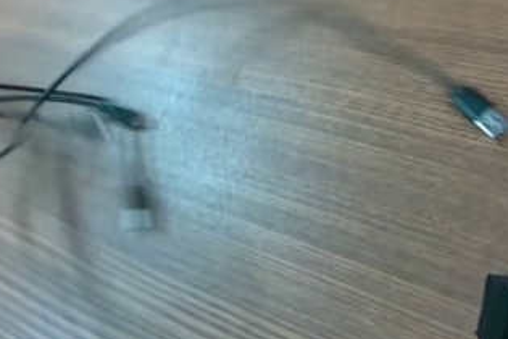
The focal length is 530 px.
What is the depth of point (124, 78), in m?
0.378
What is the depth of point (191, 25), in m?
0.372
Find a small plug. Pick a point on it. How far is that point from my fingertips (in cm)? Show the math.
Where the fingertips would meet: at (238, 300), depth ≈ 9.5 cm
Small plug: at (473, 104), depth ≈ 28.5 cm
Forward = object depth - fingertip depth = 28.5 - 9.5 = 19.0 cm
Right of the fingertips ≈ 12.8 cm
Down from the fingertips ≈ -3.7 cm
Straight-line distance = √(forward² + right² + down²) = √(19.0² + 12.8² + (-3.7)²) = 23.2 cm
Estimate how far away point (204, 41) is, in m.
0.364
